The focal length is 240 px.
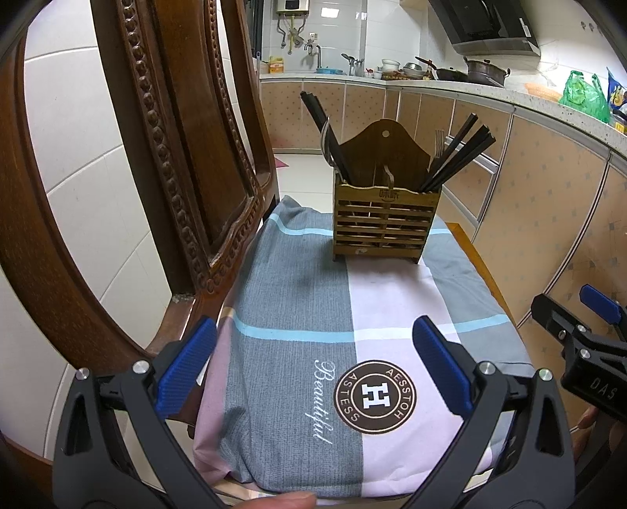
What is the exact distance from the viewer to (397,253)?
13.76 inches

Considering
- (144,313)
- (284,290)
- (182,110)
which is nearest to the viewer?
(182,110)

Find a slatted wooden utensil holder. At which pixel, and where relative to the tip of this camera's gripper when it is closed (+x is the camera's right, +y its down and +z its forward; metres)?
[386, 221], offset (0.097, -0.071, 0.182)

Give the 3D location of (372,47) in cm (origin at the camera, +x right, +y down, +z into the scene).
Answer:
(54.8, -188.5, 162.5)

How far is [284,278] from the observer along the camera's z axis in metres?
0.333

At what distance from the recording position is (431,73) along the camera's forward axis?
1.387 m

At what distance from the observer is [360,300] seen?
0.302 m

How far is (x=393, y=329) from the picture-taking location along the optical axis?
0.863 ft

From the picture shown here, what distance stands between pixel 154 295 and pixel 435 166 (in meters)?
0.837

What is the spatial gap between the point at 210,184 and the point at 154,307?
0.672 metres

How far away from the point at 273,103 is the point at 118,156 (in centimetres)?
179.1

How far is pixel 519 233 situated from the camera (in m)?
0.540

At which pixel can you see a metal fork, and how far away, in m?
(439, 143), 0.274 m

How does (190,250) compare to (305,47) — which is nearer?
(190,250)

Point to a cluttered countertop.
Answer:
(431, 76)

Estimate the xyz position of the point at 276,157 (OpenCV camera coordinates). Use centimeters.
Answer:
(-35.0, -83.7, 208.9)

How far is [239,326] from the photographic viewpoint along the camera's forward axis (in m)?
0.256

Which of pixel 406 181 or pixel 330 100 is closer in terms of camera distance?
pixel 406 181

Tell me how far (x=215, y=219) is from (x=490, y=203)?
873mm

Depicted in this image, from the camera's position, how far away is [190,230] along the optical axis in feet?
0.576
